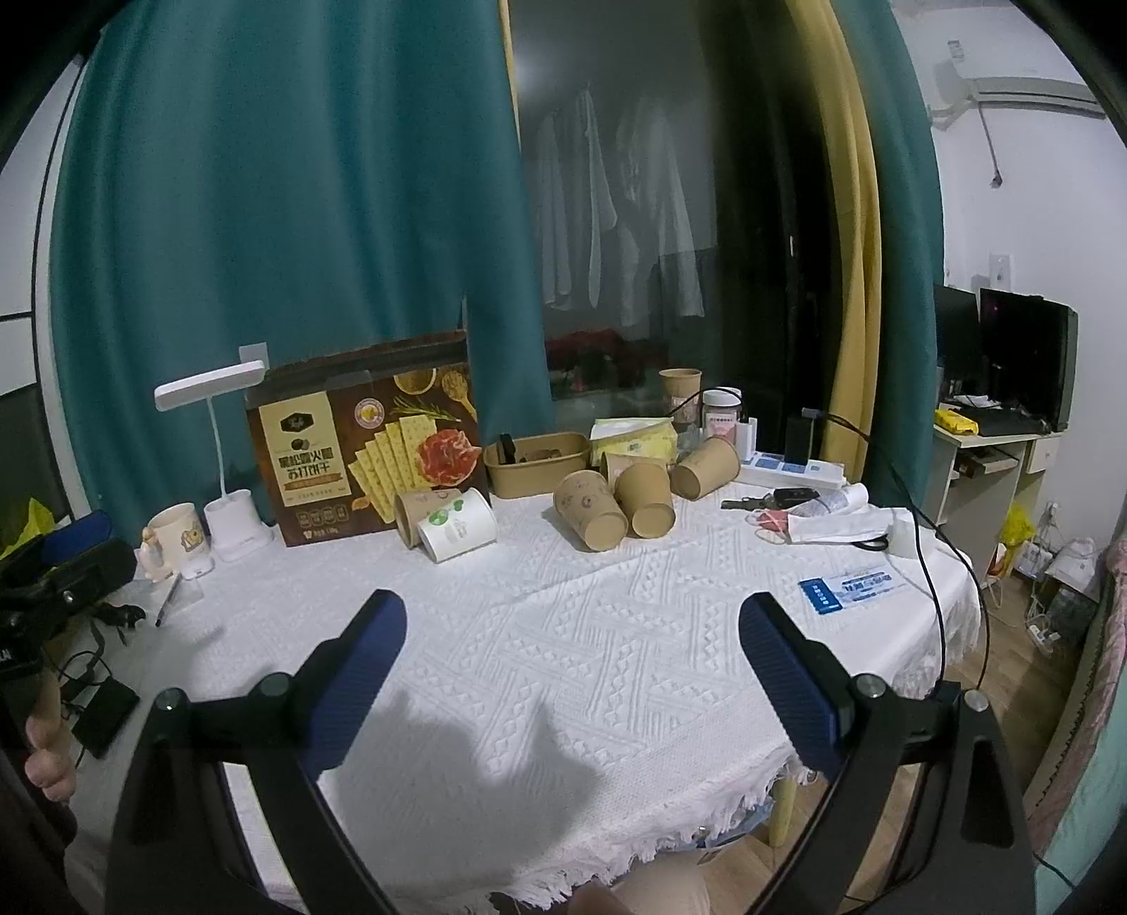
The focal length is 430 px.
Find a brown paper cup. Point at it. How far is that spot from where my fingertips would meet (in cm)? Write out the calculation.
Where the fingertips would meet: at (574, 589), depth ~ 12.9 cm
Brown paper cup: at (584, 500), depth ~ 50.1 cm
Ahead = object depth - fingertip depth = 50.1 - 12.9 = 37.2 cm
Right of the fingertips ~ 1.5 cm
Down from the fingertips ~ -0.3 cm
Total distance = sqrt(ahead**2 + right**2 + down**2) = sqrt(37.2**2 + 1.5**2 + (-0.3)**2) = 37.2 cm
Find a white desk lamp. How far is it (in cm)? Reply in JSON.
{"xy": [237, 526], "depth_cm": 52.9}
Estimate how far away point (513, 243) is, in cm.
56.9
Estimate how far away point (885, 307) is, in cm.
78.3
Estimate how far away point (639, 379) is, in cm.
131.0
